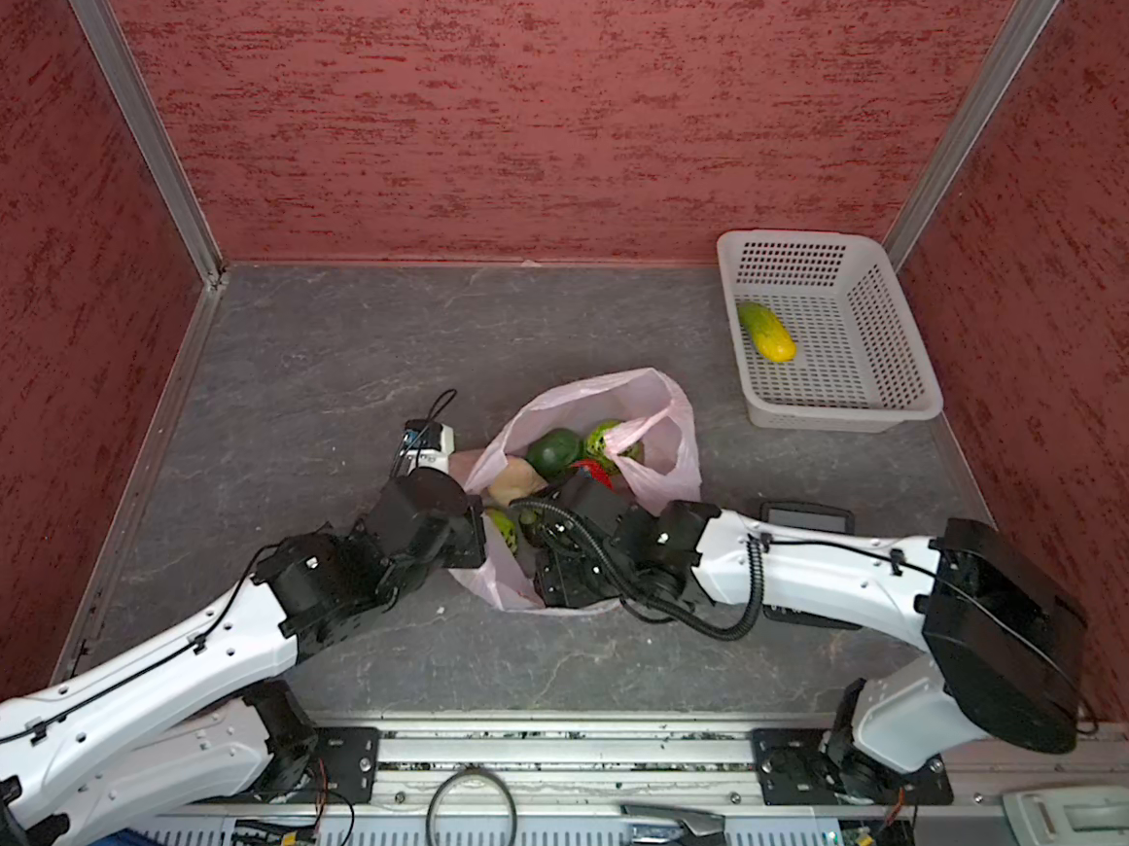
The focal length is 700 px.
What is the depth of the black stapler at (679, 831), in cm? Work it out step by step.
Actual size ≈ 9.6 cm
Endpoints: (631, 831), (727, 831)
Size in the image = 727 - 631 = 96 px
Distance from the camera = focal length · actual size / size in the image = 700 · 9.6 / 96 = 70.0 cm
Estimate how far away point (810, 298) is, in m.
1.187
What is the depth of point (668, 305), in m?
1.192
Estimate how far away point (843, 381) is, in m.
1.083
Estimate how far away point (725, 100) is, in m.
1.015
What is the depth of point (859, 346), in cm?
112.3
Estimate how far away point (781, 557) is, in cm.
53.8
